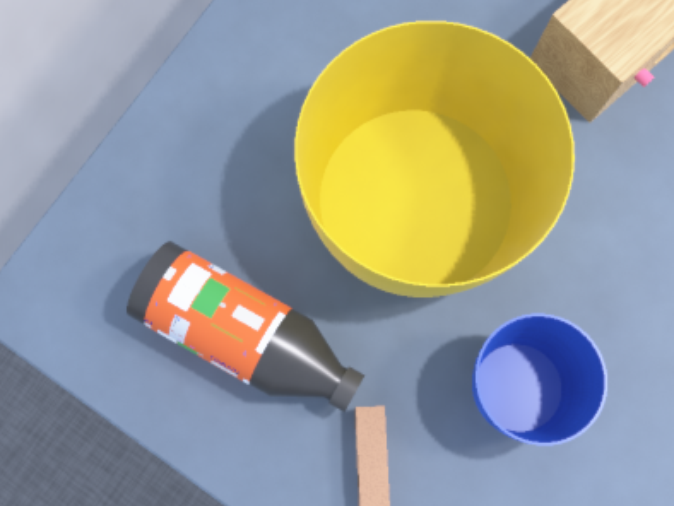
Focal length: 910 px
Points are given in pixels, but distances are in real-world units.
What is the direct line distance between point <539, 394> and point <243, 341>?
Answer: Approx. 22 cm
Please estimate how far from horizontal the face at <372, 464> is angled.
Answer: Approx. 0°
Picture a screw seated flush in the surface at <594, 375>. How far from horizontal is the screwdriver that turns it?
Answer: Approx. 6°
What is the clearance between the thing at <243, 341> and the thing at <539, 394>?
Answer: Approx. 7 cm
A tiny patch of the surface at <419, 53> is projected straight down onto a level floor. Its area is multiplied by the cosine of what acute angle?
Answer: Approx. 84°
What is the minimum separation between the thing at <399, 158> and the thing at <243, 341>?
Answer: Approx. 4 cm
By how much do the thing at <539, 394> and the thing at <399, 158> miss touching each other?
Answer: Approx. 3 cm
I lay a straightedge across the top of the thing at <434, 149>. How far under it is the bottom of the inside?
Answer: Approx. 12 cm
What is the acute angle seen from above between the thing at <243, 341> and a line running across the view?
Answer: Approx. 29°
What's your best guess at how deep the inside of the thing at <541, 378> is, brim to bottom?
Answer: Approx. 7 cm
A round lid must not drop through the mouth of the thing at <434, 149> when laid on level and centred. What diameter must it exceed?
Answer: Approx. 18 cm
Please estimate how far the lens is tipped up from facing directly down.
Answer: Approx. 13°
